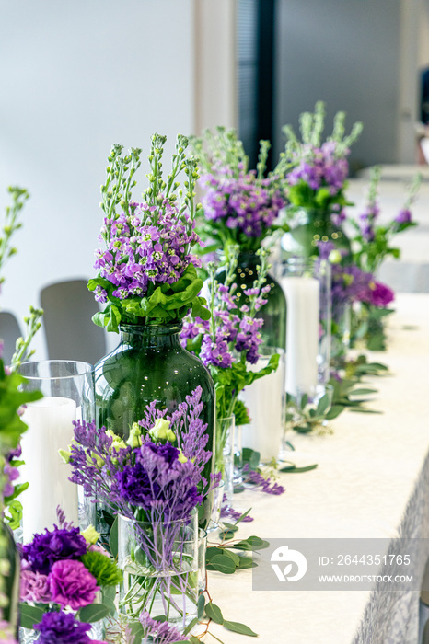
Please estimate the real-world length of the green glass vase at (150,382), taking its longest visible dimension. 0.27m
If you measured the floral arrangement at (149,501) with a tape, what would you get along its longest side? 0.24m
How much is the width of the green glass vase at (150,382)? 0.15m
